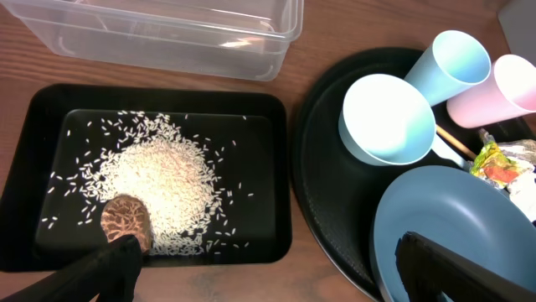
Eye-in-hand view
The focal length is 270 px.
<question>how far the shallow black tray near 341,184 from gripper fingers
Answer in inches. Roughly is fine.</question>
<answer>10 inches, roughly.</answer>
<question>Would you say the thin wooden stick is left or right of the gripper?</question>
<answer>Confirmed: right.</answer>
<question>Could you estimate how far the thin wooden stick is from the camera? Answer in inches. Roughly is fine.</question>
<answer>Estimated at 15 inches.</answer>
